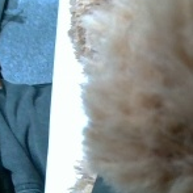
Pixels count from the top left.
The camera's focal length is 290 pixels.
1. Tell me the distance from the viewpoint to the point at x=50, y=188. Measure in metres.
0.231 m.
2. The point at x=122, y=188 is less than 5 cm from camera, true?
No.
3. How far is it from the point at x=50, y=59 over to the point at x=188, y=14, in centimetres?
118.6 cm.
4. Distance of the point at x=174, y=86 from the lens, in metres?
0.062 m.
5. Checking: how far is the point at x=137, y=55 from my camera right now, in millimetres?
69 mm.
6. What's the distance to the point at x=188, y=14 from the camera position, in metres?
0.059 m.
